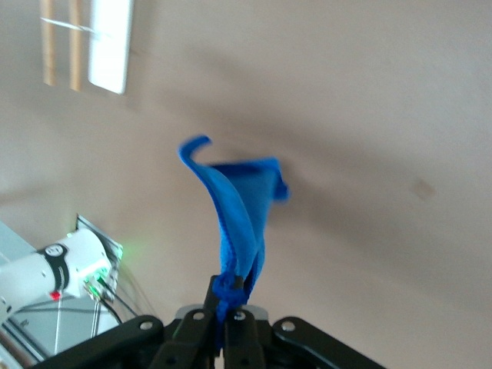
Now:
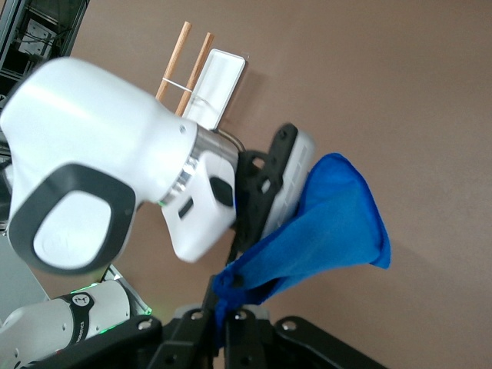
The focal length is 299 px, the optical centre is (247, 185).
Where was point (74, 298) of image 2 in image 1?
[47, 250]
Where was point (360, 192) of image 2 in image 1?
moved
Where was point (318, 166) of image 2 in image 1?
moved
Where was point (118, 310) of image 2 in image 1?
[93, 251]
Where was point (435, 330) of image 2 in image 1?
[342, 211]
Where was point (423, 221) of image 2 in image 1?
[321, 116]
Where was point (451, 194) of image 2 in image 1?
[342, 84]
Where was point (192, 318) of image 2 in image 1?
on the gripper
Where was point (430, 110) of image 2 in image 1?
out of view
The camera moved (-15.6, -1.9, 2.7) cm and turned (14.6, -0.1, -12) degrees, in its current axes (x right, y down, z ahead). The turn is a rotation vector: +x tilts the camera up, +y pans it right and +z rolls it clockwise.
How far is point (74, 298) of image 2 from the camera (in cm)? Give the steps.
Same point in image 1: (47, 250)
Lens distortion: small
With the camera's turn undone = (47, 250) rotated by (-14.6, 0.1, 12) degrees = (15, 287)
Shift in x = 15 - 74 = -59 px
Pixels from centre = 15 - 247 = -232 px
Depth = (focal length * move right - pixels from centre * move ahead) / shift = (299 * (-15.6) - (-232) * 2.7) / (-59) = (-4664.4 - (-626.4)) / (-59) = -4038 / (-59) = 68.4 cm
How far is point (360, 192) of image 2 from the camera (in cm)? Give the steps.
Same point in image 1: it moved, so can't triangulate
Estimated depth ~ 17.5 cm
